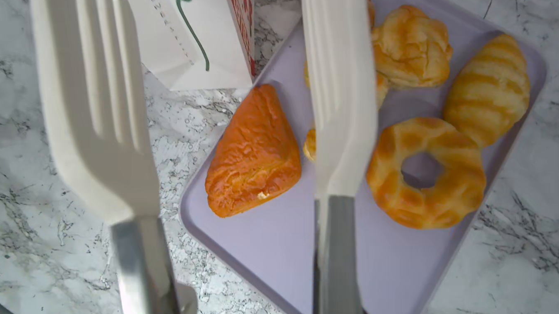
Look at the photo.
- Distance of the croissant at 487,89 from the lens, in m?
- about 0.273 m
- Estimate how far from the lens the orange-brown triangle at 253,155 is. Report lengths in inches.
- about 11.2 in
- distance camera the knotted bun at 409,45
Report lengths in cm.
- about 29.2 cm
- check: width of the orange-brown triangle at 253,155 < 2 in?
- no
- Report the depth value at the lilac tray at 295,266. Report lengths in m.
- about 0.302 m
